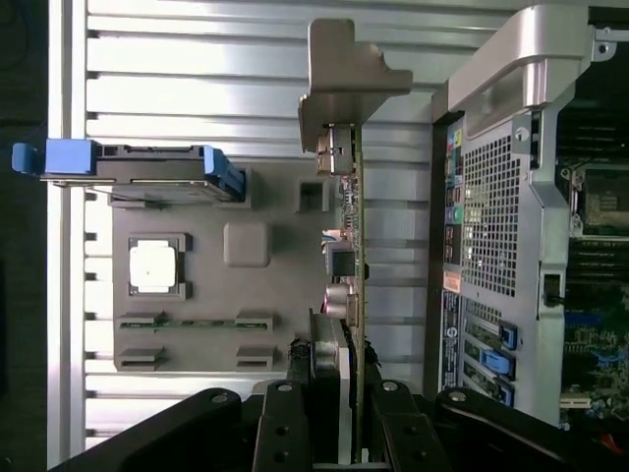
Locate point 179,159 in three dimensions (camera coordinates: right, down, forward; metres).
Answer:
(-0.081, -0.048, 0.232)

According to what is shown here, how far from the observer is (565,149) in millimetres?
375

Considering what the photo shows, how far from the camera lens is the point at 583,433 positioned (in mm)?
379

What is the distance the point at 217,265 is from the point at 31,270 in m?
1.309

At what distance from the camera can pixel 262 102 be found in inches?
15.10

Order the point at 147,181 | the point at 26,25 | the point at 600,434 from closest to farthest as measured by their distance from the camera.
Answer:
the point at 147,181, the point at 600,434, the point at 26,25

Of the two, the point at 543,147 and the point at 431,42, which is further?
the point at 431,42

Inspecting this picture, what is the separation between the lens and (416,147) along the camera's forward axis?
1.275ft

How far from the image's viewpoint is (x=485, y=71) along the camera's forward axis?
271 mm

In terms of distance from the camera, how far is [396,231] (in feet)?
1.283

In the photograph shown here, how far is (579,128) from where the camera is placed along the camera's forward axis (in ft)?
1.227

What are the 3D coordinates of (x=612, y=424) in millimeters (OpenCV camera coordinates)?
(296, 182, 379)

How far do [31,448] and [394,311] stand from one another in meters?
1.590

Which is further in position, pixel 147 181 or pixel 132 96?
pixel 132 96

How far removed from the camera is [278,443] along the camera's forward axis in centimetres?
7.9

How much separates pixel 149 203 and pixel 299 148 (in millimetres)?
150

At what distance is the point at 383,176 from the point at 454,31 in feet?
0.528

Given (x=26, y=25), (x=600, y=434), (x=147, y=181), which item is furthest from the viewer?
(x=26, y=25)

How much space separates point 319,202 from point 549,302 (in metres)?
0.205

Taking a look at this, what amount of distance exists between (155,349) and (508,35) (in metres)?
0.387

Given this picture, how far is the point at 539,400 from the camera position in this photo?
22.9 centimetres

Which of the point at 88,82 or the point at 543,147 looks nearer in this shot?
the point at 543,147

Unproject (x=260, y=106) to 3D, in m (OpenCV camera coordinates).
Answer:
(-0.052, -0.133, 0.384)
